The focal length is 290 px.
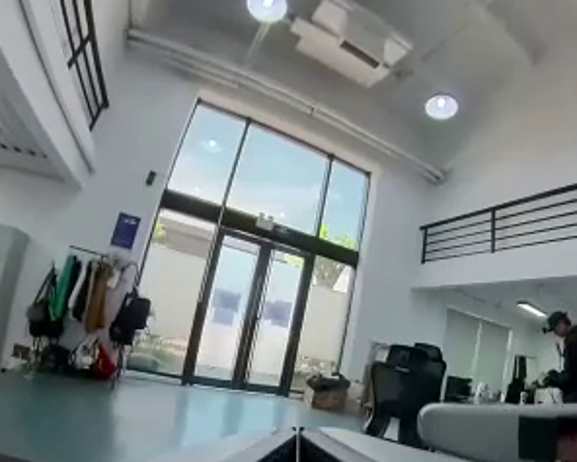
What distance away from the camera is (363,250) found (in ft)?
17.127

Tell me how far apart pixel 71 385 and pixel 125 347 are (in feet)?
2.830

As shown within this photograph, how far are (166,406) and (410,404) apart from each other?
2499 millimetres

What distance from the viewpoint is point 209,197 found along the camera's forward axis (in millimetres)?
4517

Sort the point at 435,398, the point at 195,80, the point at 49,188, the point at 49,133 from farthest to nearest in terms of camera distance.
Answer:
the point at 195,80, the point at 49,188, the point at 49,133, the point at 435,398

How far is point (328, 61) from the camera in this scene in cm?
445.5

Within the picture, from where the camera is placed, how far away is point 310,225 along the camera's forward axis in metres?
5.168

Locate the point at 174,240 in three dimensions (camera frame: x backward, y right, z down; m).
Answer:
(-4.158, -1.655, 0.112)

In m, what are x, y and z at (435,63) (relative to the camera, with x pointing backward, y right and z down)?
(-4.703, 2.541, -3.064)

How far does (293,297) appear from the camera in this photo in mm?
4748

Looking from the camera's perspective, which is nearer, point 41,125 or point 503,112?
point 41,125

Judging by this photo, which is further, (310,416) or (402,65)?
(402,65)

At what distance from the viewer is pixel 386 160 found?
19.145ft

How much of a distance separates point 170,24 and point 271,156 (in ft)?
9.288

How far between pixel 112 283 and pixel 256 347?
2.300m

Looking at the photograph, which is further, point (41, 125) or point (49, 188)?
point (49, 188)

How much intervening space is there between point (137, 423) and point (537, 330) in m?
8.555

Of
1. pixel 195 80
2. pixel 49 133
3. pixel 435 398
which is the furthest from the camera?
pixel 195 80

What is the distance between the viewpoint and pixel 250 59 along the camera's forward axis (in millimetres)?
4554

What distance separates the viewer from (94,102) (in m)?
3.548

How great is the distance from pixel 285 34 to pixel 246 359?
5.323 m

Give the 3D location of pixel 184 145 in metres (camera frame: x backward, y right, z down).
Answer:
(-4.529, -1.622, -1.373)

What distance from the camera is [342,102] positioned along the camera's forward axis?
209.01 inches
